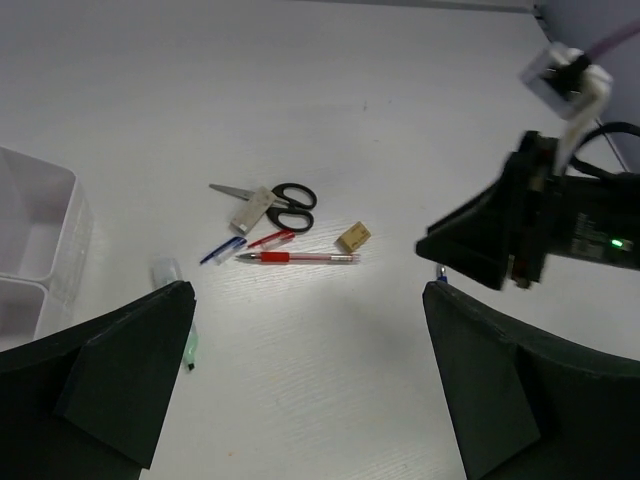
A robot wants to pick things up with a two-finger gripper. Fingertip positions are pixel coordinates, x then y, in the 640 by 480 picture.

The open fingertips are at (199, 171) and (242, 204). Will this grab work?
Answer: No

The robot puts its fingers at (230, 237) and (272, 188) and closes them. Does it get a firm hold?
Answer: Yes

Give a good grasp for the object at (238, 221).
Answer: [[237, 201], [269, 224]]

